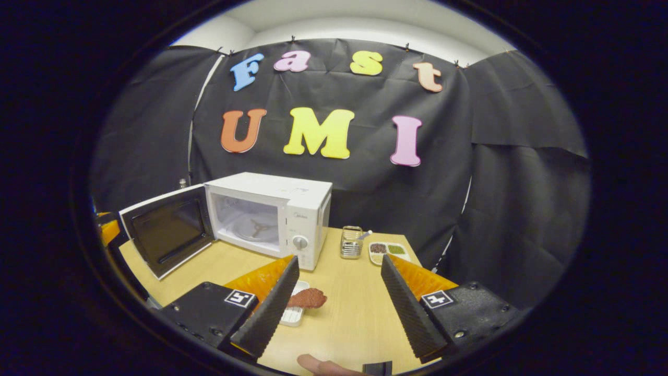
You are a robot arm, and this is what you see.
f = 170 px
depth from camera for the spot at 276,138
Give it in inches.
About 33.7in.
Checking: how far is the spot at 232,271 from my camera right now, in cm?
About 39.2cm.
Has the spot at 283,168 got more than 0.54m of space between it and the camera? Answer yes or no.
Yes.
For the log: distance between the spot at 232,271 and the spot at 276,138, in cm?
About 77.6cm.
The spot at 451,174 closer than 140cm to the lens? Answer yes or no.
Yes.
